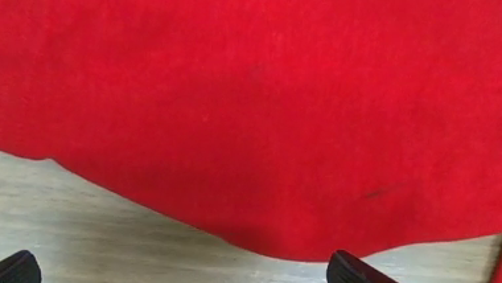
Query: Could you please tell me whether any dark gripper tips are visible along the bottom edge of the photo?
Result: Yes, dark gripper tips are visible along the bottom edge.
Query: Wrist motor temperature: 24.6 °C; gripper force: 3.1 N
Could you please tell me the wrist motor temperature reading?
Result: 24.6 °C
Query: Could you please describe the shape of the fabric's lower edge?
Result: The fabric's lower edge is wavy and curved, bulging downward.
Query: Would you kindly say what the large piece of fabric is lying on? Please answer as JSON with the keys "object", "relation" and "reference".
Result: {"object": "fabric", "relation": "on", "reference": "light wood-grain surface"}
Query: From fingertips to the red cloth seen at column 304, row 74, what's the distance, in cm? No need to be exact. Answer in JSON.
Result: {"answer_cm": 9}
